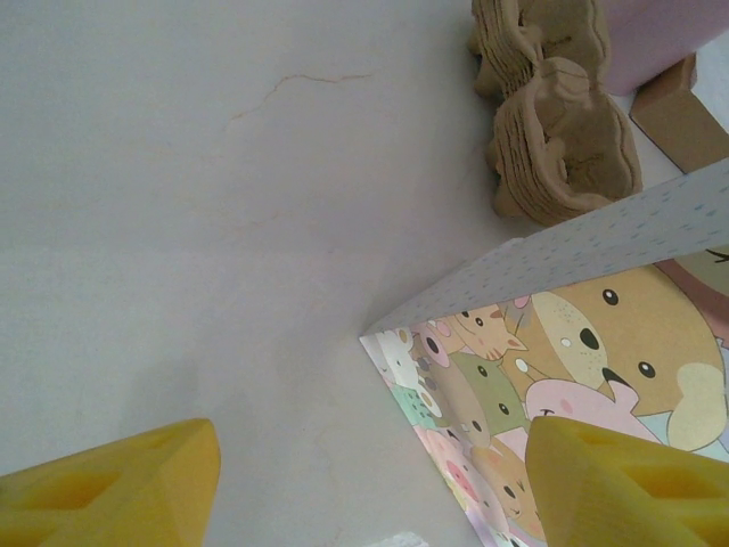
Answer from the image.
### Give the depth of pixel (x=79, y=197) relative to the camera. I need it in millimetres. Answer in JSON.
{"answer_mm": 246}

### Give the depth of pixel (x=212, y=221) relative to the camera. I need it in millimetres. Answer in JSON.
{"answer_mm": 273}

### Give the depth of pixel (x=64, y=42) relative to the camera. I need it in millimetres. Answer in JSON.
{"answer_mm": 261}

### Give the depth of pixel (x=254, y=210) relative to the camera. I need it in millimetres. Answer in JSON.
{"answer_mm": 285}

### Give the depth of pixel (x=215, y=390) relative to the camera. I need it in millimetres. Answer in JSON.
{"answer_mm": 253}

### Give the depth of pixel (x=154, y=123) relative to the camera. I need it in millimetres. Answer in JSON.
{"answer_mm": 272}

